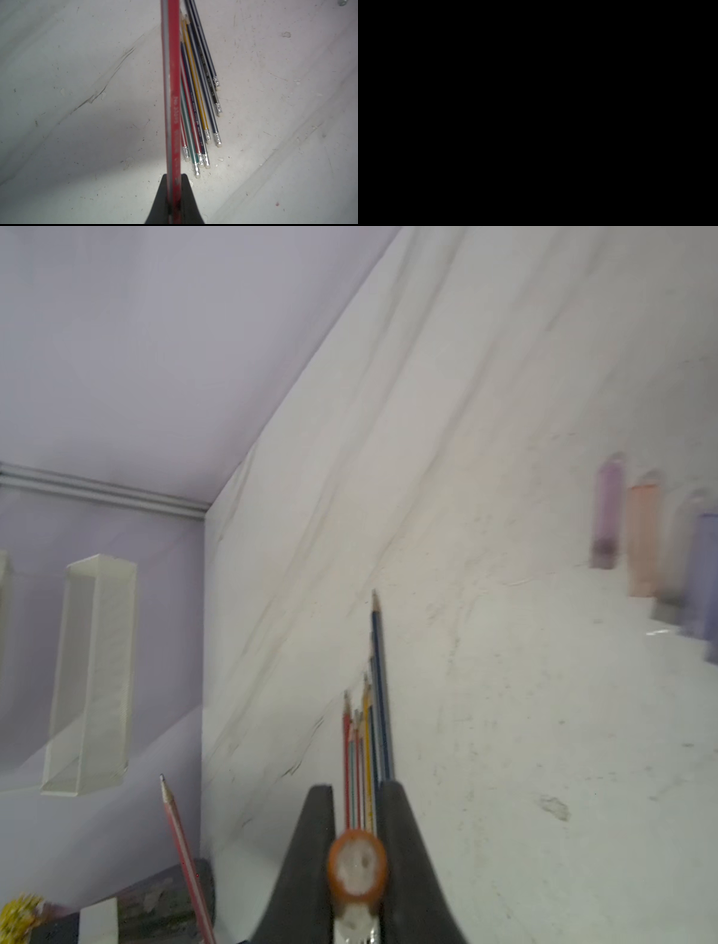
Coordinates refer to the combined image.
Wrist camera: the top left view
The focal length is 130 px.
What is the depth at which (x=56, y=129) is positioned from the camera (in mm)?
171

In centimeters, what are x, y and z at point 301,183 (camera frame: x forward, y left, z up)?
(18.0, -17.9, -9.8)

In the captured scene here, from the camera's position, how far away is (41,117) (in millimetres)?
171

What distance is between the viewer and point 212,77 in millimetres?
180

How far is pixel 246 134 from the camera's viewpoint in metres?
0.181

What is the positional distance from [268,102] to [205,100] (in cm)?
9.5

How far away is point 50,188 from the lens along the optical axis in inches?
6.53

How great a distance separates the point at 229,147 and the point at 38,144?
26.3 cm

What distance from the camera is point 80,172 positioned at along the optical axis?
168 mm

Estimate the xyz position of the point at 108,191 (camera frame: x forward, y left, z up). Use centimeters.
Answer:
(16.8, 9.1, -10.2)

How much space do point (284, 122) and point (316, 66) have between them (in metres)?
0.098

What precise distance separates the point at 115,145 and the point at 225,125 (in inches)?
6.18

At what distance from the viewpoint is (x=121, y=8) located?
18.6 cm

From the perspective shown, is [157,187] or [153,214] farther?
[157,187]

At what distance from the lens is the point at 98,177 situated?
16.9 centimetres

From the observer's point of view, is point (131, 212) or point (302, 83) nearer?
point (131, 212)

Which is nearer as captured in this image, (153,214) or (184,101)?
(153,214)
